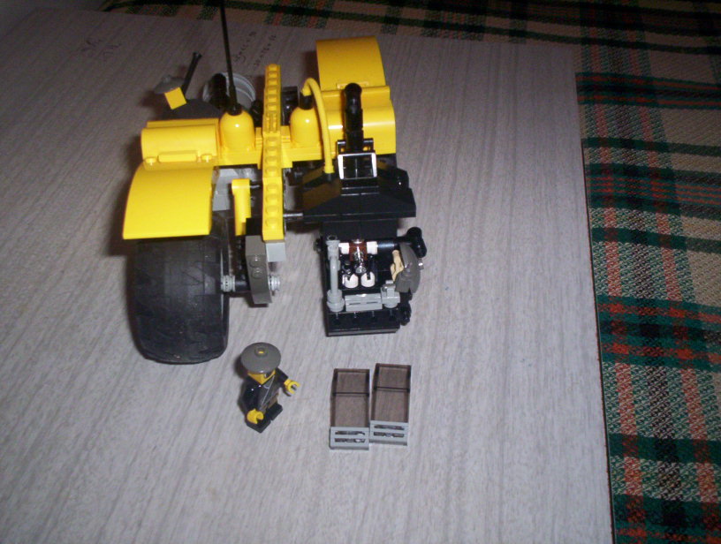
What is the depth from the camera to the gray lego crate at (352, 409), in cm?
33.9
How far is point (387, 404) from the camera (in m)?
0.334
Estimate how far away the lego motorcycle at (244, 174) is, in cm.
37.2
